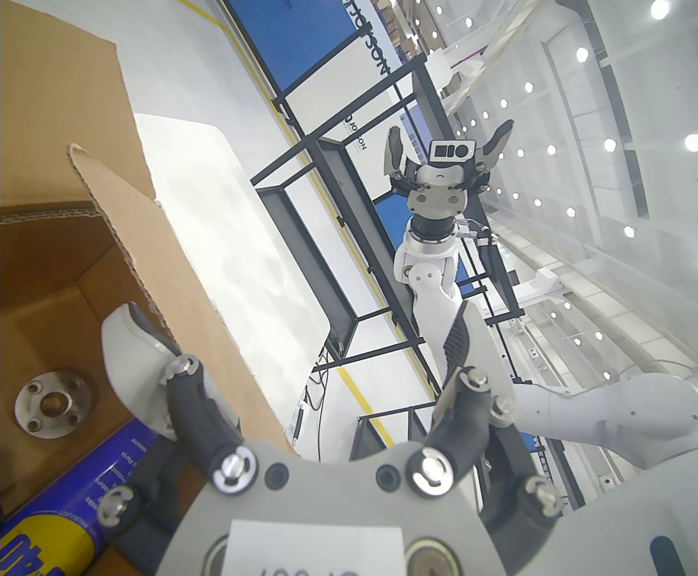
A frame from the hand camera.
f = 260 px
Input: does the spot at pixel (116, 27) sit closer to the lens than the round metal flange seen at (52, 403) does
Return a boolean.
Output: false
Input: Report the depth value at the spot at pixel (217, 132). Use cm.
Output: 60.2 centimetres
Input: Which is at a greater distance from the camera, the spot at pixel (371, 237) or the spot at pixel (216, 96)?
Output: the spot at pixel (216, 96)
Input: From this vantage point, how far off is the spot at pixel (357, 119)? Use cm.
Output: 270.1 centimetres
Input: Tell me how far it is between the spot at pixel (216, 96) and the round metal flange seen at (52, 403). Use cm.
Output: 233.7 centimetres
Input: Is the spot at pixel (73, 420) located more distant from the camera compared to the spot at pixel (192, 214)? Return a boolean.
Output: false
